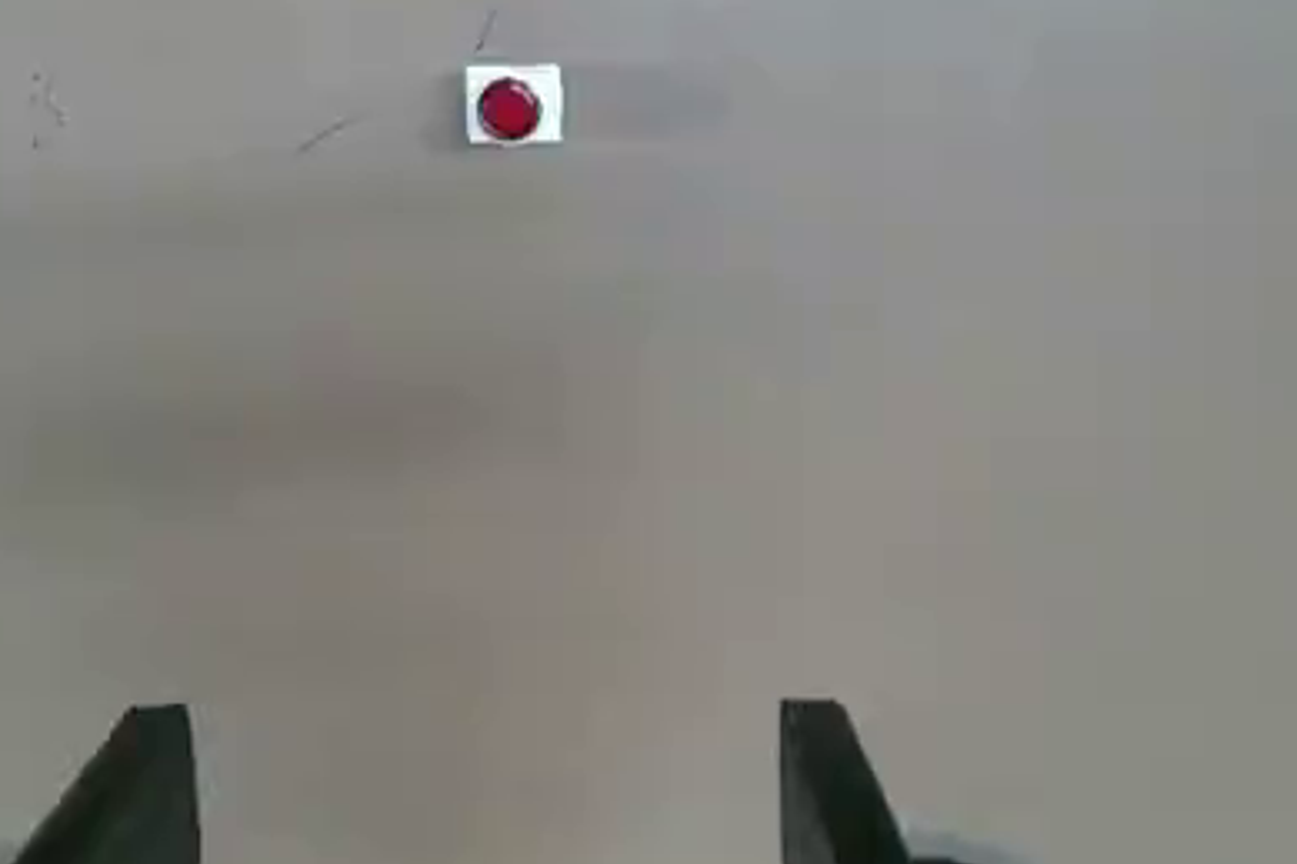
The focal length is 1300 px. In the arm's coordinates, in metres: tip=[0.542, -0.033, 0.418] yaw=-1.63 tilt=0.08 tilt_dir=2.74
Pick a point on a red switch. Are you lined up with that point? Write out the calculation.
Red switch: pixel (515, 105)
Spot straight below the gripper: (576, 227)
Error right in the picture ~ -0.020 m
Error up in the picture ~ 0.057 m
Picture right, in the arm's axes = (cos(yaw), sin(yaw)) = (cos(-1.63), sin(-1.63)) = (-0.059, -0.998)
Picture up, in the arm's axes = (-sin(yaw), cos(yaw)) = (0.998, -0.059)
Move = error right * picture right + error up * picture up = -0.020 * (-0.059, -0.998) + 0.057 * (0.998, -0.059) = (0.058, 0.017) m
Target = tip + move = (0.542, -0.033) + (0.058, 0.017) = (0.600, -0.016) m
Length of the move = sqrt(0.058**2 + 0.017**2) = 0.060 m
Lined up (within 0.02 m)? 0.060 >= 0.02, so no
